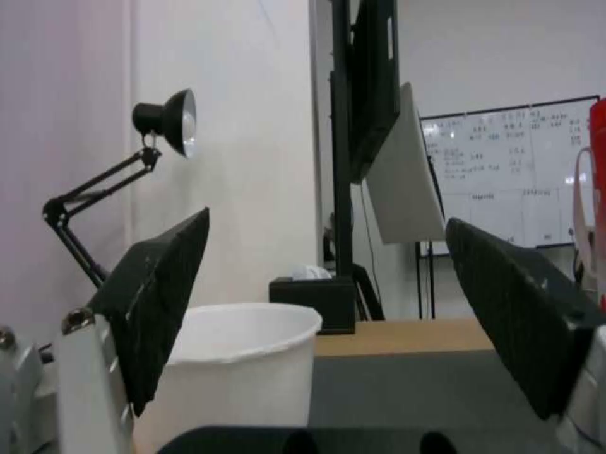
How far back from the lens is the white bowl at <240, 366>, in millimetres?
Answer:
Around 260 mm.
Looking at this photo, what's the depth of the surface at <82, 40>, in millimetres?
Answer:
Around 876 mm.
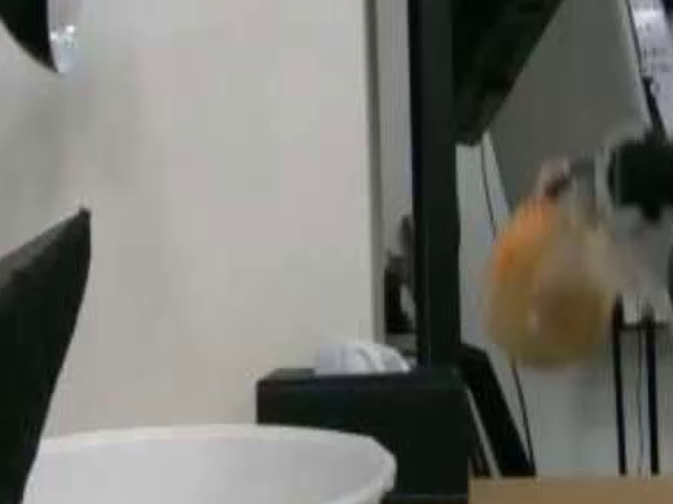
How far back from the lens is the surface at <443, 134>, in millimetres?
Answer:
Around 969 mm.
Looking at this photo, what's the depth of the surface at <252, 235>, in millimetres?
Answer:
Around 850 mm.
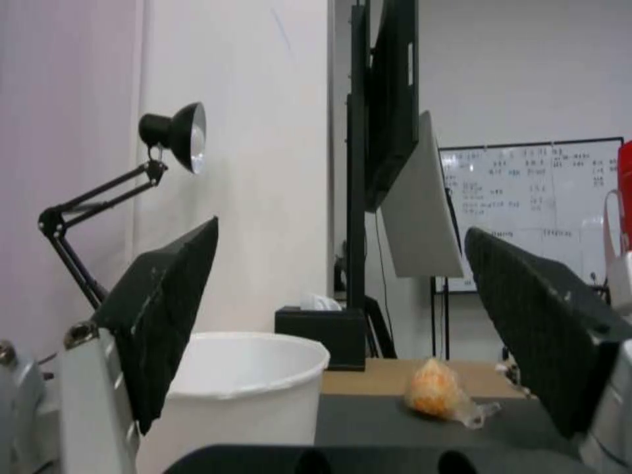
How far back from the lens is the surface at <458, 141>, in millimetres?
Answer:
Around 2796 mm.
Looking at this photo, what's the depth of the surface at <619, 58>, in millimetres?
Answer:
Around 2741 mm.
